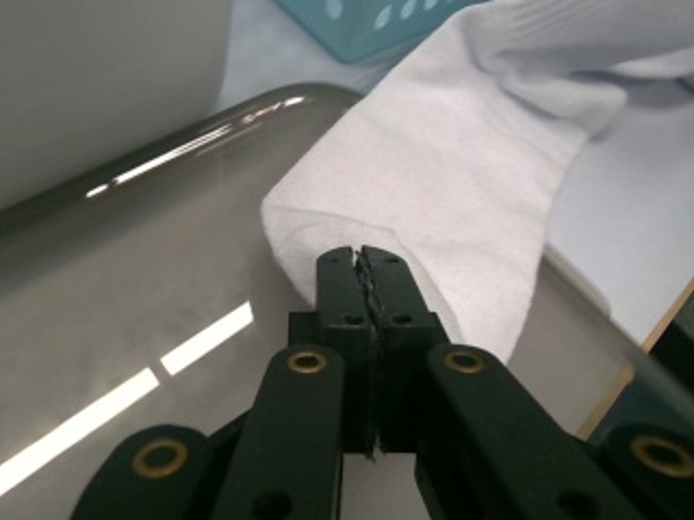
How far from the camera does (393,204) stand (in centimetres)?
15.8

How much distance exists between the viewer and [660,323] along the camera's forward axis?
0.569 feet

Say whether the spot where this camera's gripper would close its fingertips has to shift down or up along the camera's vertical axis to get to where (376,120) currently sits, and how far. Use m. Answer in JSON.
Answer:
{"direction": "up", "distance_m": 0.057}

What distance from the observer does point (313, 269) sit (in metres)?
0.127

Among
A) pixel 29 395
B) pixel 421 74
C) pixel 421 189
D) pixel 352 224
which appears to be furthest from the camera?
pixel 421 74

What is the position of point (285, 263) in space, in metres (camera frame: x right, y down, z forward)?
(-0.018, 0.001, 0.131)

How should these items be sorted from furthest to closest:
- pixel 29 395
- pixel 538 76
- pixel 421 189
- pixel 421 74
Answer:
1. pixel 538 76
2. pixel 421 74
3. pixel 421 189
4. pixel 29 395

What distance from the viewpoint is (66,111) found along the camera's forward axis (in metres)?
0.117

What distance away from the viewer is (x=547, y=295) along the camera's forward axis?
165mm

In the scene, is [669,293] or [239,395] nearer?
[239,395]

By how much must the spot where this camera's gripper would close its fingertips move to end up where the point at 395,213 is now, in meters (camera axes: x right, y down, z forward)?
(0.015, -0.022, 0.044)

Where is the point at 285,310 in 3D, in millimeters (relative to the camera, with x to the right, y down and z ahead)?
(-19, 15, 140)

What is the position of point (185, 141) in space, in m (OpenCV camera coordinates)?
(-0.056, -0.041, 0.158)

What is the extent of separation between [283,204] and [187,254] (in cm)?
3.3

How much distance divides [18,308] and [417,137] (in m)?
0.141

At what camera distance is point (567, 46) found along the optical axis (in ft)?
0.664

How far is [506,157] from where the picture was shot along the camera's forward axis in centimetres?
18.8

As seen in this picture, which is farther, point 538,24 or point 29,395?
point 538,24

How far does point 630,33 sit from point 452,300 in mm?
150

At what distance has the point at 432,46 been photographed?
0.190 metres

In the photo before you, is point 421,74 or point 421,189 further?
point 421,74

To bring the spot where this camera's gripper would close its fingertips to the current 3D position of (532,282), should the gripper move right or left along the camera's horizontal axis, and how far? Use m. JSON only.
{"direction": "right", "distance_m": 0.059}

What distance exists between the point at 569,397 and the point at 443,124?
105 millimetres

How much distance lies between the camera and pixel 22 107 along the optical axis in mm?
107

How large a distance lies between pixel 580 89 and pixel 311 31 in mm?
120

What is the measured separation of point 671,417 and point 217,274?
0.147m

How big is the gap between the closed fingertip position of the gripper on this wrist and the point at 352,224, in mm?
37
